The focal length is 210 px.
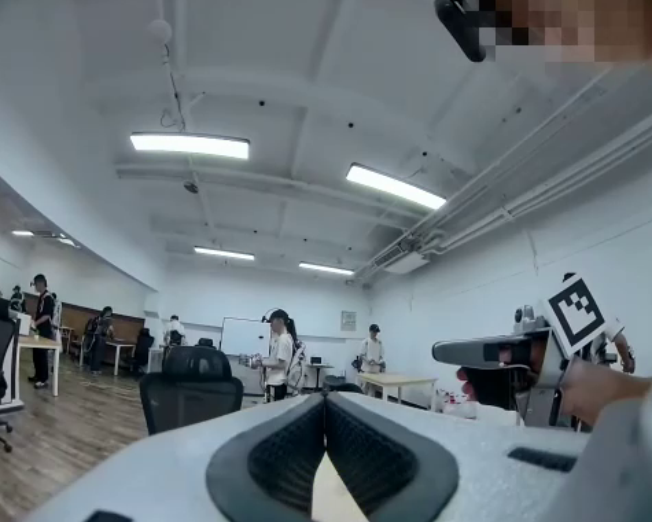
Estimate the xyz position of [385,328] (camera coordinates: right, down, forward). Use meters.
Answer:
(1.627, 1.828, 5.344)

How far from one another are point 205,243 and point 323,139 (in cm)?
370.1

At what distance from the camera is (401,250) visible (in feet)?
12.84

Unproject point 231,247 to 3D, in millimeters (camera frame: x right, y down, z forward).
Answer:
(-2381, -371, 4989)

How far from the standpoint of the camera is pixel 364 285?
21.467 feet

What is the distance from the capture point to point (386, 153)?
2807mm

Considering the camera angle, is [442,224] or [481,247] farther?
[442,224]

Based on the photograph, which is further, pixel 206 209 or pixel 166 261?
pixel 166 261

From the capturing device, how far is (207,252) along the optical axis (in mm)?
4021

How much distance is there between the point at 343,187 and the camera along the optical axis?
3.47 m

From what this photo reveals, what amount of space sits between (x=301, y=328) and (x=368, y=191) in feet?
12.64

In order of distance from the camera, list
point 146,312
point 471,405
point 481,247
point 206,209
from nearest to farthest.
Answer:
point 471,405 < point 481,247 < point 206,209 < point 146,312

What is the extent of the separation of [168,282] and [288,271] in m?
3.33

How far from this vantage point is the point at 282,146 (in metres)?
2.77

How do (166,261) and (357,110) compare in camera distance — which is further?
(166,261)

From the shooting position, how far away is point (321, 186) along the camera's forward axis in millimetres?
3266

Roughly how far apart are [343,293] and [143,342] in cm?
568.1

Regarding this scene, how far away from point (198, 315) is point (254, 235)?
2562 mm

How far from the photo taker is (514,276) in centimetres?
244.9

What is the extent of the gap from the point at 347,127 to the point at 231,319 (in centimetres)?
485.0

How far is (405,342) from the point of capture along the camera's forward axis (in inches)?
174.68

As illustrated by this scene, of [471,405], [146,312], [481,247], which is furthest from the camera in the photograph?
[146,312]

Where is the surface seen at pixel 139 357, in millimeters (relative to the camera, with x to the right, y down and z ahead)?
(-4615, 2227, 3671)
